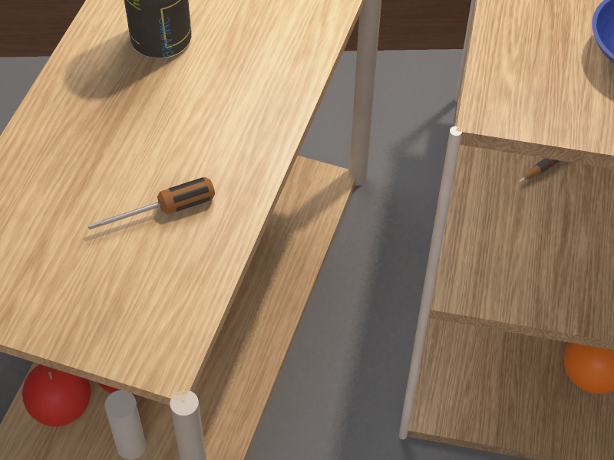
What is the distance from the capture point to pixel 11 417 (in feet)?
3.781

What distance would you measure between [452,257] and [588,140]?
0.239 m

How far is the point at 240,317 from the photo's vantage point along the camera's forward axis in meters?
1.219

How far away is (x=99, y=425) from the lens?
3.768 feet

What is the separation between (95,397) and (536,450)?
16.78 inches

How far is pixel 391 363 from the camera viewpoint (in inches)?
47.38

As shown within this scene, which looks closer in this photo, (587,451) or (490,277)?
(490,277)

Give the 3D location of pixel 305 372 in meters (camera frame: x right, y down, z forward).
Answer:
(-0.001, 0.143, 1.197)

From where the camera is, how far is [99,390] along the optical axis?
3.838 ft

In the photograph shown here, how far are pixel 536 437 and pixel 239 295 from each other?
1.079ft

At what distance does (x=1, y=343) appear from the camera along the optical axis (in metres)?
0.868

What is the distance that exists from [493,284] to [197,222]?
247 mm

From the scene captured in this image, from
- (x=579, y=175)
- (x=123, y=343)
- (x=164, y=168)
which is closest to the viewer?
(x=123, y=343)

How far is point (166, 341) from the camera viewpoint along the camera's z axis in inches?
34.29

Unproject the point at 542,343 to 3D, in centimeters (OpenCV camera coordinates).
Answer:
(23.6, 11.4, 120.4)

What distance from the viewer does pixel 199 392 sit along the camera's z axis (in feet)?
3.839

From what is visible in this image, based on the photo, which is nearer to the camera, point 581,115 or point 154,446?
point 581,115

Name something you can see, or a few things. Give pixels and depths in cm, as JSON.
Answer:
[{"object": "cylinder", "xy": [125, 424], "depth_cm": 106.7}]
